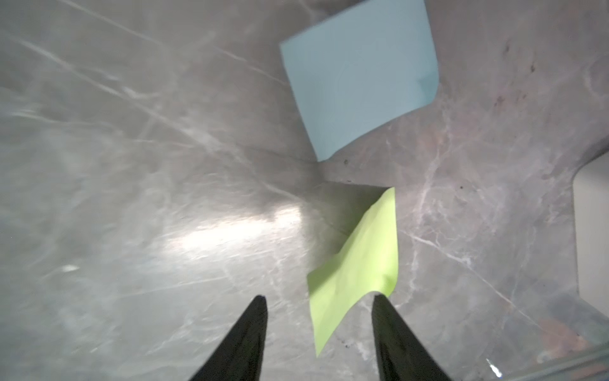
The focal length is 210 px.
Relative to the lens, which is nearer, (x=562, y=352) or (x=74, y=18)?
(x=74, y=18)

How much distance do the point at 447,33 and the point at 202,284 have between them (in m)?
0.188

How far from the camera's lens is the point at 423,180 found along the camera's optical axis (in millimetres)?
131

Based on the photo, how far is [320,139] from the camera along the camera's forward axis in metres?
0.114

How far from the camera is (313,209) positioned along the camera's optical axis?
0.127m

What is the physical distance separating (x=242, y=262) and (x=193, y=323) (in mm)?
56

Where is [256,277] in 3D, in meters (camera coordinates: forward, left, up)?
(0.137, 0.037, -0.055)

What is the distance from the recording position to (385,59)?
105mm

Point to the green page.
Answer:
[359, 263]

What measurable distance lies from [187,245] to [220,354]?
7.5cm

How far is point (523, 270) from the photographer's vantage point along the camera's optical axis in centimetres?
17.2

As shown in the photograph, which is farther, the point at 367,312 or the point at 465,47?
the point at 367,312

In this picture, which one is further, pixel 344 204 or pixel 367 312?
pixel 367 312

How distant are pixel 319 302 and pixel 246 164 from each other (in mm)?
102

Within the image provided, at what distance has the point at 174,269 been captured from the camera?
0.127 metres

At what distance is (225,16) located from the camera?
0.090 meters

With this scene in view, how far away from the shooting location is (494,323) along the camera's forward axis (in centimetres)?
18.9

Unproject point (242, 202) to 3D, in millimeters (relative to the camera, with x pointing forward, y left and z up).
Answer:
(119, 40, -8)
